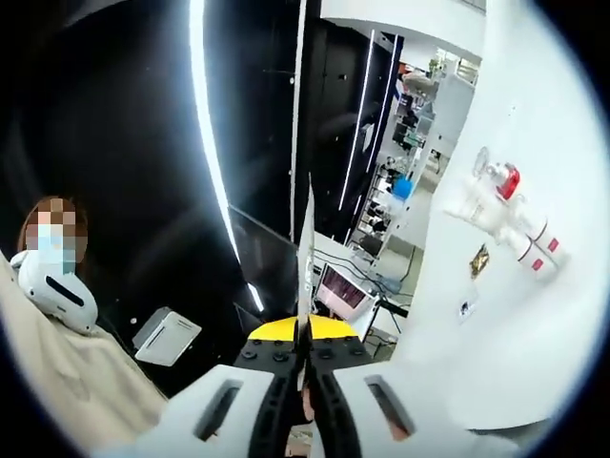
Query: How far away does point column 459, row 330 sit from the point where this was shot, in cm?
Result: 25.7 cm
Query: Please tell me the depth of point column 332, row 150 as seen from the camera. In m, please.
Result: 3.937 m
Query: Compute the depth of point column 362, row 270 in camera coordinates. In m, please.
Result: 3.755 m
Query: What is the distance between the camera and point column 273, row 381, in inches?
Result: 2.1 in
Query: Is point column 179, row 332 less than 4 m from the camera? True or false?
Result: True
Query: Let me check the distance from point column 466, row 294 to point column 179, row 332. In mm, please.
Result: 3134 mm
